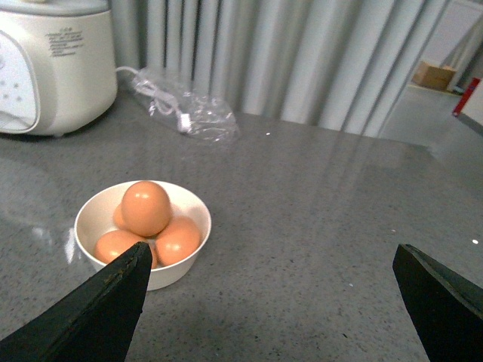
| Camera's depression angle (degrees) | 33 degrees |
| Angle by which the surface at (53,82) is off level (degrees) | 89 degrees |
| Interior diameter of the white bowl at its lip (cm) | 11.0 cm |
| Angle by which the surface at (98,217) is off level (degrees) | 68 degrees |
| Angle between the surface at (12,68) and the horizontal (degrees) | 90 degrees |
